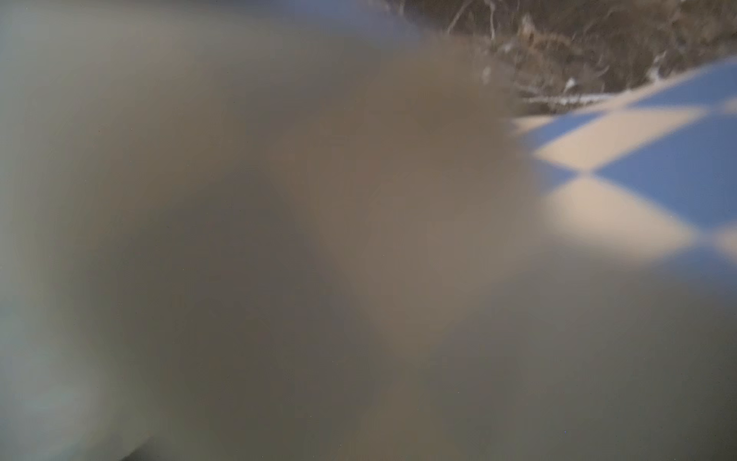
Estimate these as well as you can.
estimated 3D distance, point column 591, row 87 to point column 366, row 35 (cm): 21
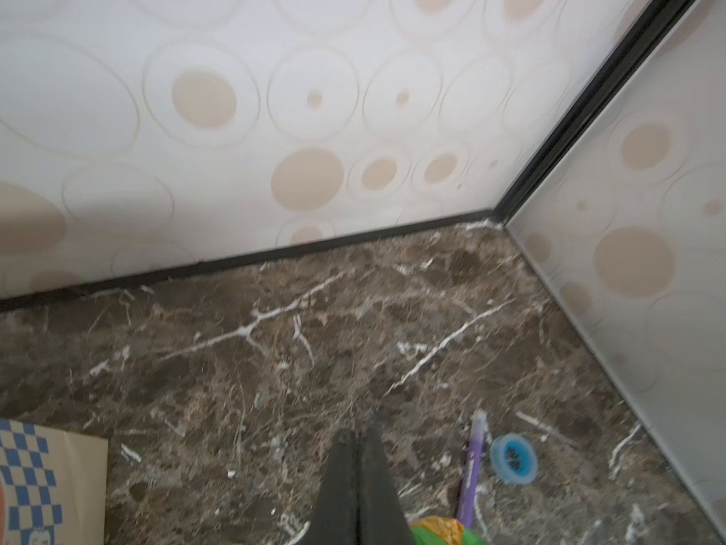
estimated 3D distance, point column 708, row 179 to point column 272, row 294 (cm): 58
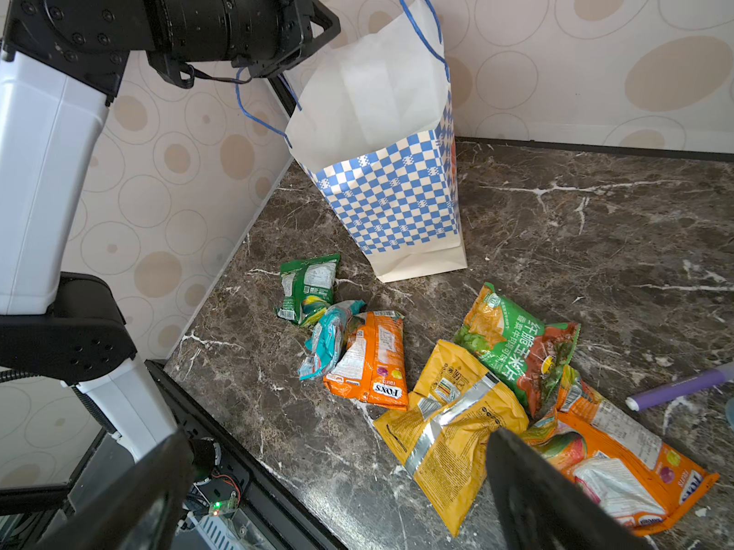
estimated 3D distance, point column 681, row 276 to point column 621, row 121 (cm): 27
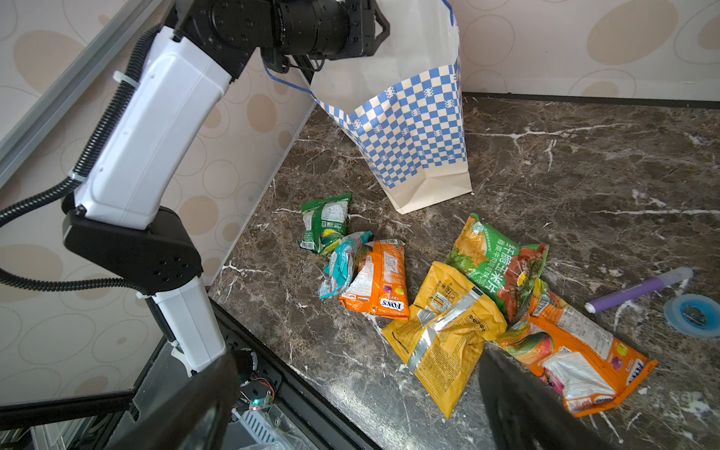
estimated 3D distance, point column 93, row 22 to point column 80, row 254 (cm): 48
